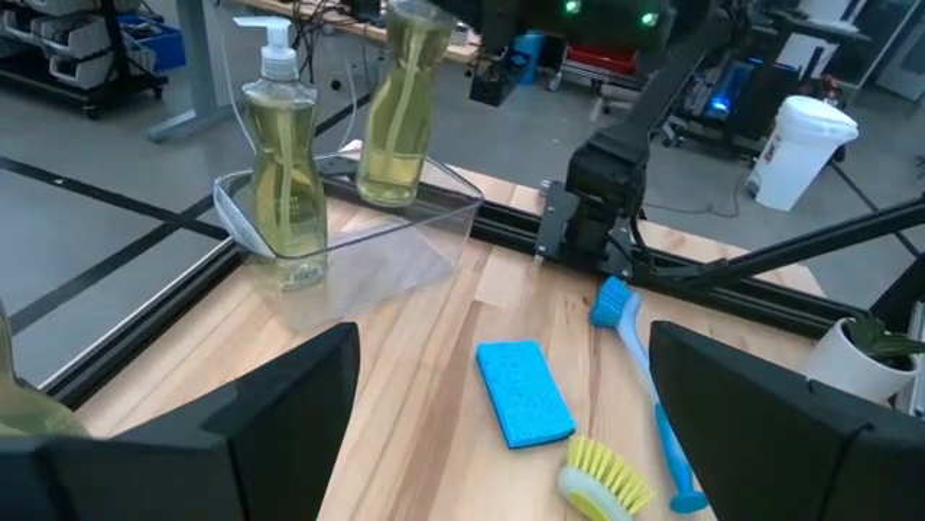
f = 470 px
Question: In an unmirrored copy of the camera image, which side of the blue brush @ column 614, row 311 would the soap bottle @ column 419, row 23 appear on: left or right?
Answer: left

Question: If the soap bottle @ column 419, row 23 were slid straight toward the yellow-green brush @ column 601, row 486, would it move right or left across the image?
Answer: right

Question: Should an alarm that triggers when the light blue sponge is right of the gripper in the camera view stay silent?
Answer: no

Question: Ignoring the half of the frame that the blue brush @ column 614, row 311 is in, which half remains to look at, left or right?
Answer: left

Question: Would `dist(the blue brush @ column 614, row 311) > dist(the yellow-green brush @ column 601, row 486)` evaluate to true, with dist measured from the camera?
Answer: yes

